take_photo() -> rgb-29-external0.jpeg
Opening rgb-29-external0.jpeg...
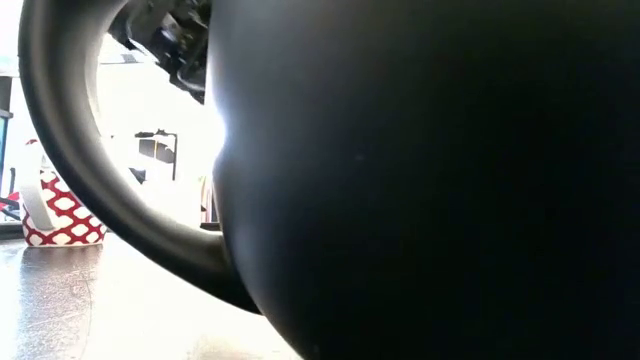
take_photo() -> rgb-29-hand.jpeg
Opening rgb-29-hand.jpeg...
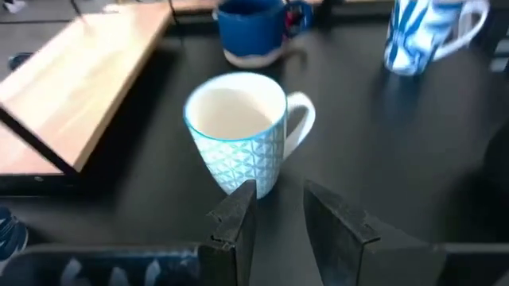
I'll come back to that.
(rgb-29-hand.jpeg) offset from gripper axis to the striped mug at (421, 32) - right: 204 mm, up: 81 mm
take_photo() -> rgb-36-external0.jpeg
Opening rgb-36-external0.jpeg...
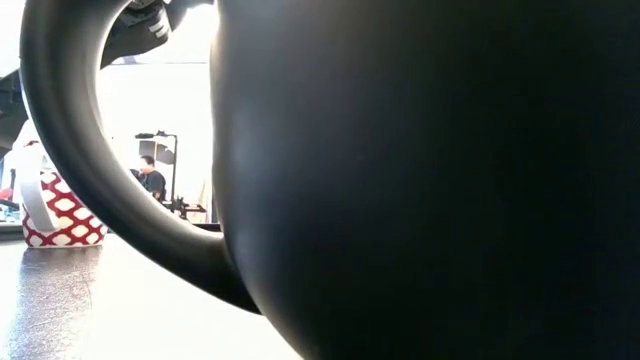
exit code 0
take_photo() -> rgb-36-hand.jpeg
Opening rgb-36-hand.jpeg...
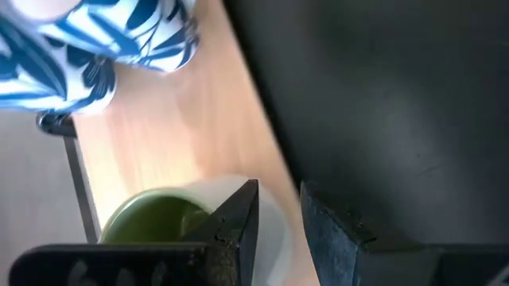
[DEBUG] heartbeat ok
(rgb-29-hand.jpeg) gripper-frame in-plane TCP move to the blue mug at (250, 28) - left: 20 mm, up: 88 mm
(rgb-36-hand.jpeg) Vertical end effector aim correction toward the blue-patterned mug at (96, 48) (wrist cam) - up
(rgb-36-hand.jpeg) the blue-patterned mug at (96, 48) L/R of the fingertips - left
